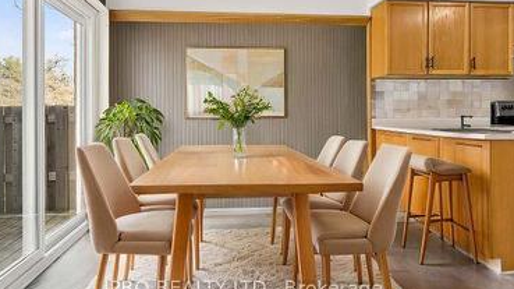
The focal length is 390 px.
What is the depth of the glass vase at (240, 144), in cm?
284.6
